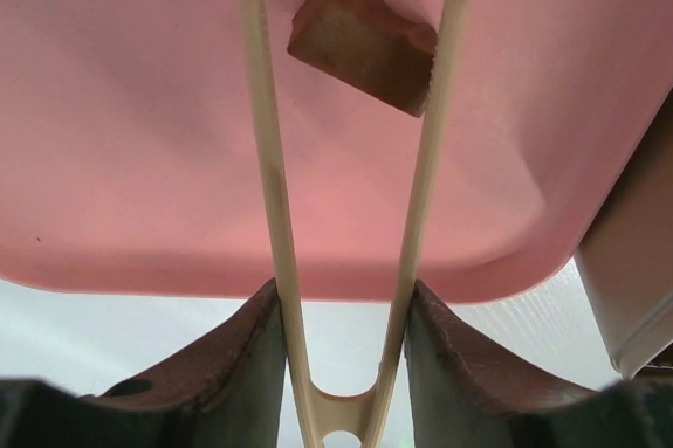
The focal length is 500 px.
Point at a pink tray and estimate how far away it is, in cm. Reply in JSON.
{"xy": [54, 121], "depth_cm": 14.9}
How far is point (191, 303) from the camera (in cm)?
22.7
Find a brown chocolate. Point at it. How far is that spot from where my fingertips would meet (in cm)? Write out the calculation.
Where the fingertips would meet: at (345, 285), depth ≈ 14.9 cm
Brown chocolate: at (354, 39), depth ≈ 11.2 cm
Ahead = object depth − fingertip depth = 11.2 − 14.9 = -3.7 cm
Right of the fingertips ≈ 0.2 cm
Down from the fingertips ≈ -5.9 cm
Distance = √(ahead² + right² + down²) = √((-3.7)² + 0.2² + (-5.9)²) = 7.0 cm
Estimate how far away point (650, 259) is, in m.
0.14
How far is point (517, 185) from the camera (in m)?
0.17
